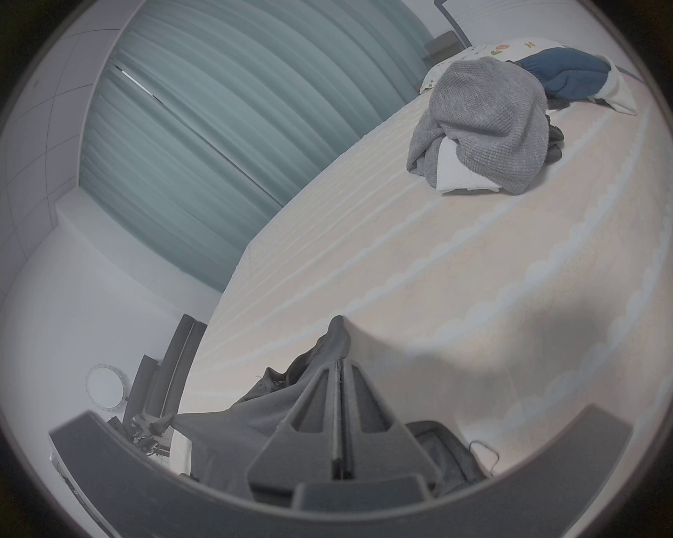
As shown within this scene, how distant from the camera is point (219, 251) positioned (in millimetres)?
1757

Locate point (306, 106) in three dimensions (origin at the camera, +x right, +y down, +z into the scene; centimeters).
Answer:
(-19.6, -107.4, 93.5)

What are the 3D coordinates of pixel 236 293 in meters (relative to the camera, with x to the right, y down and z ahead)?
(-0.429, 0.101, 0.716)

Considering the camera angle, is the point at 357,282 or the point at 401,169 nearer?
the point at 357,282

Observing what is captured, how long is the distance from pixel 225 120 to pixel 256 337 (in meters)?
1.49

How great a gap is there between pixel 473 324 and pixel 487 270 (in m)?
0.05

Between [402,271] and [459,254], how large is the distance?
63 millimetres

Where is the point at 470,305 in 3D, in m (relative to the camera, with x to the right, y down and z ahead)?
(0.109, 0.029, 0.125)

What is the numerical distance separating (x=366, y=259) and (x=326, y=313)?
93 mm

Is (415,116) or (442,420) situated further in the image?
(415,116)

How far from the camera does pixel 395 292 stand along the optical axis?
0.19 meters

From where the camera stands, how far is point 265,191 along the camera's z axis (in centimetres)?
132.8

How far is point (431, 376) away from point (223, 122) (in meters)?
1.67

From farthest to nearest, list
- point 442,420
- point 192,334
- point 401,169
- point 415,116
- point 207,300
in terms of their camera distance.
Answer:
point 207,300
point 192,334
point 415,116
point 401,169
point 442,420

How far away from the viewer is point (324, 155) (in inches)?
45.27

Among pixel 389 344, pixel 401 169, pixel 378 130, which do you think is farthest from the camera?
pixel 378 130

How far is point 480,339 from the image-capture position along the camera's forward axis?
10.7 centimetres

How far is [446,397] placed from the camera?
100 millimetres

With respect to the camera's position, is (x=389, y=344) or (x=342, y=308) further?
(x=342, y=308)

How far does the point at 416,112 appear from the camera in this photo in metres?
0.52

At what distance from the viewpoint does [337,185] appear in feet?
1.89

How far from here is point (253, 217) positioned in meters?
1.48

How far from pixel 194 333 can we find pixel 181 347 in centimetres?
23.0
